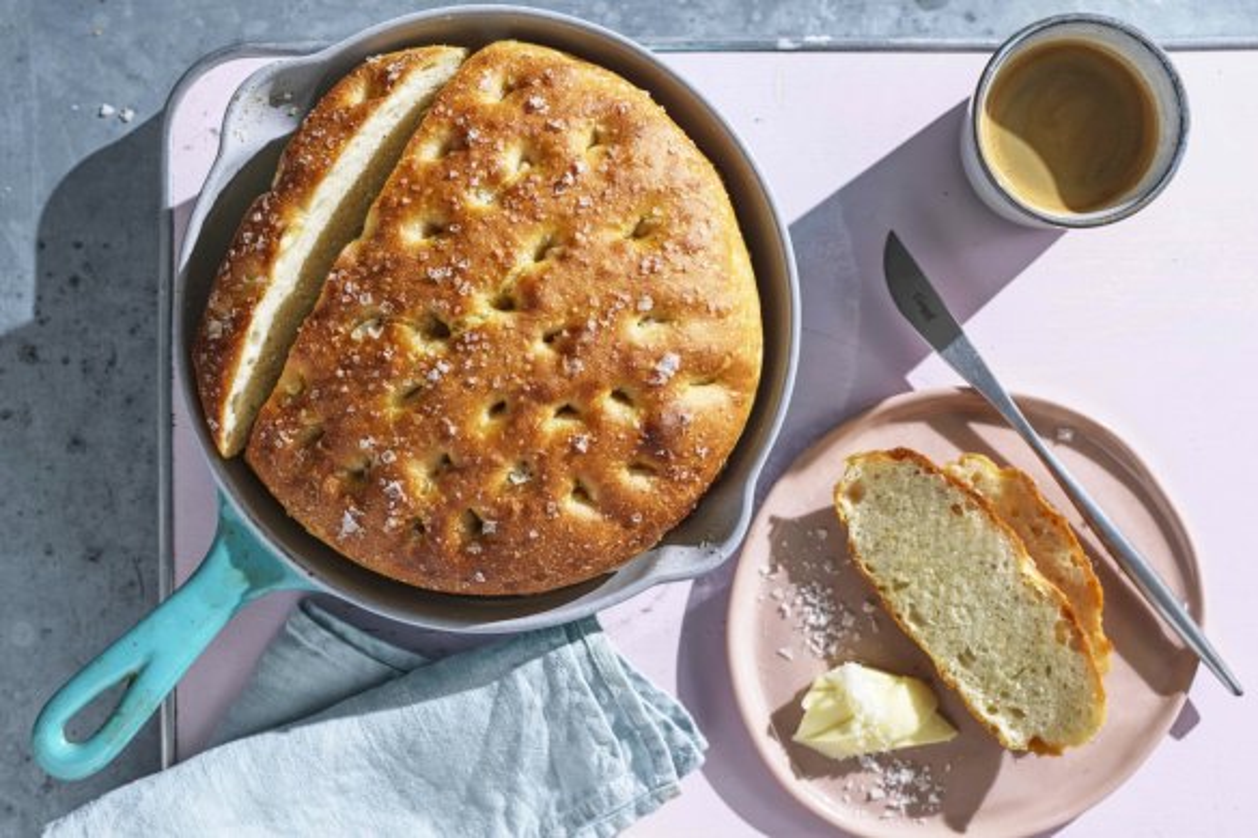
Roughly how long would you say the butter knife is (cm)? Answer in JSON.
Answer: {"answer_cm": 20.6}
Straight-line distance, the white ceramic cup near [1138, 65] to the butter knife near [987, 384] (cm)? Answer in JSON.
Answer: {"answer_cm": 12.6}
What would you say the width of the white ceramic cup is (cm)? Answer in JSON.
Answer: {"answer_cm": 8.3}
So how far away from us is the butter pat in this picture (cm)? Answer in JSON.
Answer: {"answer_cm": 80.2}
